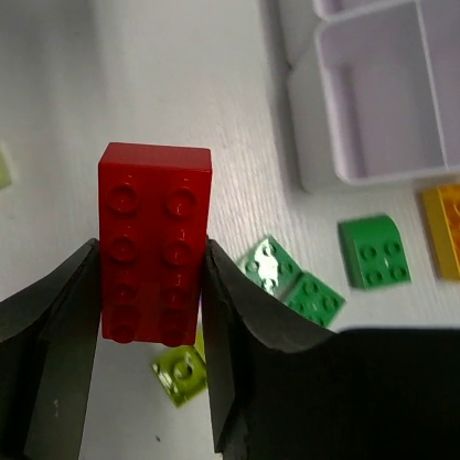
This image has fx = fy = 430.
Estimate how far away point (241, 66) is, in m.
0.319
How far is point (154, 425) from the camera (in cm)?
28.8
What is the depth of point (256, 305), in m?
0.089
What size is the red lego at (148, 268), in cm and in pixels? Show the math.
Actual span ≈ 6.2 cm
Endpoints: (144, 340), (156, 146)
Apparent span = √((156 - 144)² + (340 - 146)²) = 194 px
